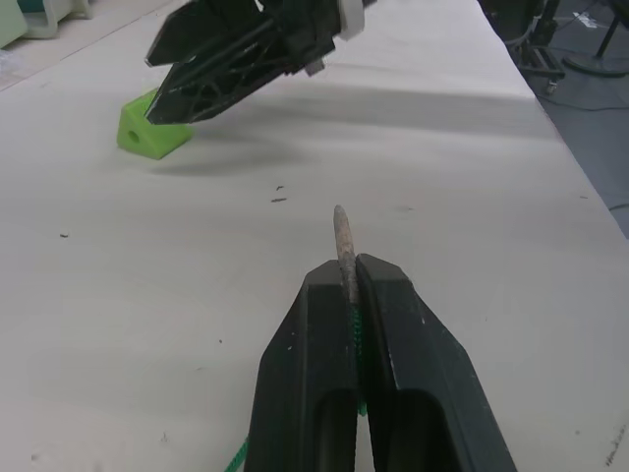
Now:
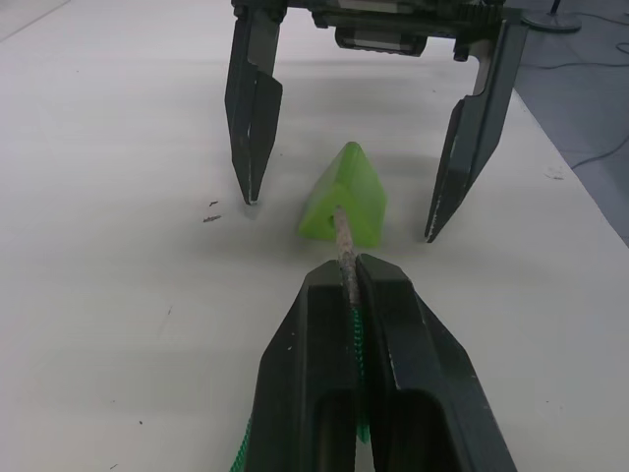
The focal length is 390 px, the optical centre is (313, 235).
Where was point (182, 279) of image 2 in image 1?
[253, 245]
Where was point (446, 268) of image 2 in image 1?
[476, 260]
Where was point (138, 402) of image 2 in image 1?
[218, 330]
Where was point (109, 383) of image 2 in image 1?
[195, 315]
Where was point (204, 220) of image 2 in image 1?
[271, 203]
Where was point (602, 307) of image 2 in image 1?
[611, 304]
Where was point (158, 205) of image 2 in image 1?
[232, 187]
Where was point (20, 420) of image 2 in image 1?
[128, 332]
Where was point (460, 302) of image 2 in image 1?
[486, 286]
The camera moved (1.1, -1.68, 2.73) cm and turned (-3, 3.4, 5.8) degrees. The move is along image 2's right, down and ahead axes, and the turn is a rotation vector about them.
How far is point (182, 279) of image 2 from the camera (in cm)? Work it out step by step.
Match in image 1: (253, 245)
Lens distortion: small
Without the rotation = (253, 245) rotated by (3, -3.4, -5.8) degrees = (229, 232)
Shift in x = 229 - 182 = 47 px
Pixels from centre = 229 - 313 = -84 px
Depth = (focal length · move right - pixels from centre · move ahead) / shift = (390 · 1.1 - (-84) · 2.73) / 47 = (429 - (-229.32)) / 47 = 658.32 / 47 = 14.0 cm
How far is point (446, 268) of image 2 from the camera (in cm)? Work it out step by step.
Match in image 1: (476, 260)
Lens distortion: small
Without the rotation = (476, 260) rotated by (3, -3.4, -5.8) degrees = (450, 224)
Shift in y = 224 - 268 = -44 px
Pixels from centre = 224 - 235 = -11 px
Depth = (focal length · move down - pixels from centre · move ahead) / shift = (390 · (-1.68) - (-11) · 2.73) / (-44) = (-655.2 - (-30.03)) / (-44) = -625.17 / (-44) = 14.2 cm
